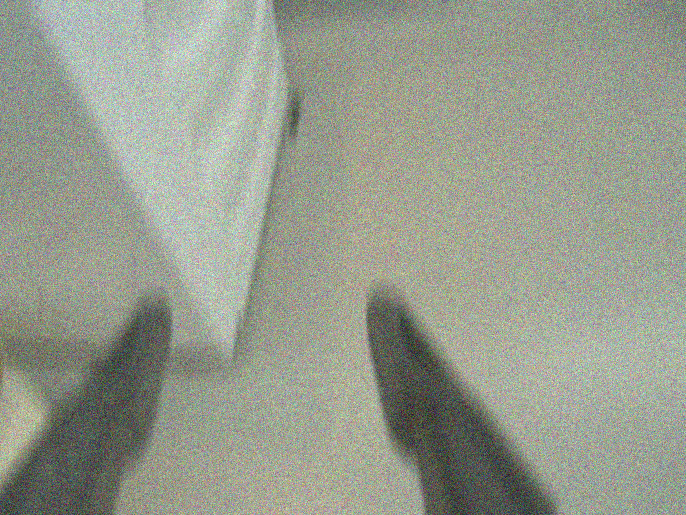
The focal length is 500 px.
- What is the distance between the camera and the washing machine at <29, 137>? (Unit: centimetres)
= 24.9
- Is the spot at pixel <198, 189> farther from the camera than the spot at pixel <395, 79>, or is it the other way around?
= spot at pixel <395, 79>
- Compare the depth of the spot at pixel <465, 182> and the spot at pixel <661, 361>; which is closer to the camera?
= spot at pixel <661, 361>
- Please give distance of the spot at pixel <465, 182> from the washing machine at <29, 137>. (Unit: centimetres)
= 48.0
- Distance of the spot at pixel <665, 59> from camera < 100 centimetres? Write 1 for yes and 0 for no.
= 1
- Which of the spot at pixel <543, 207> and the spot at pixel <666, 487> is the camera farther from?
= spot at pixel <543, 207>
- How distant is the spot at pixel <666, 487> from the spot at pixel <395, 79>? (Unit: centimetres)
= 58.5
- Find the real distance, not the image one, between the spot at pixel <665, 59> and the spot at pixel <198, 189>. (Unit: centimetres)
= 68.3
